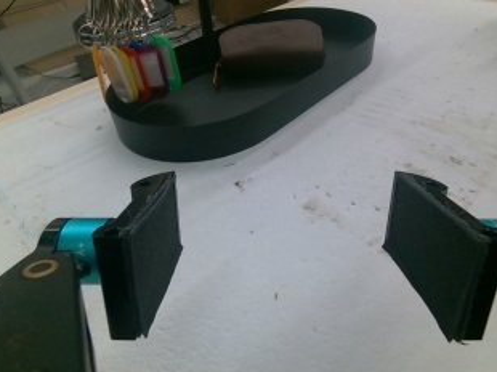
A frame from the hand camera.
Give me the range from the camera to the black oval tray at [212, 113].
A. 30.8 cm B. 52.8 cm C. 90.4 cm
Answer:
A.
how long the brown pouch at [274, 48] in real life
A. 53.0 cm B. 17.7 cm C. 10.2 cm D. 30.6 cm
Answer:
C.
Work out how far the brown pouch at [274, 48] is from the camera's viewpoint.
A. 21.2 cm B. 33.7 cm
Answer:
B.
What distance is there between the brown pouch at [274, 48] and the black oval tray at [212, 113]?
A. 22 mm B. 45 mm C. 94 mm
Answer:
C.
